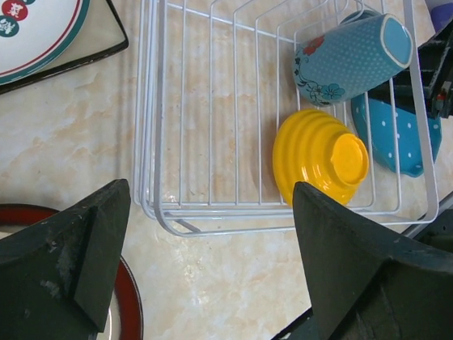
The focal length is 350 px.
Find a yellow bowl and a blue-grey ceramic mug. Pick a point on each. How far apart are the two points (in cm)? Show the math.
Yellow bowl: at (318, 151), depth: about 35.5 cm
Blue-grey ceramic mug: at (352, 58), depth: about 34.3 cm
Gap in the image plane: about 9.7 cm
Depth gap = 35.5 - 34.3 = 1.2 cm
Distance = sqrt(gap in the image plane^2 + depth gap^2) = sqrt(9.7^2 + 1.2^2) = 9.8 cm
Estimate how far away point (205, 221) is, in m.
0.352
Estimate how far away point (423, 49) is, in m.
0.403
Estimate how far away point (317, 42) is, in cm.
38.4
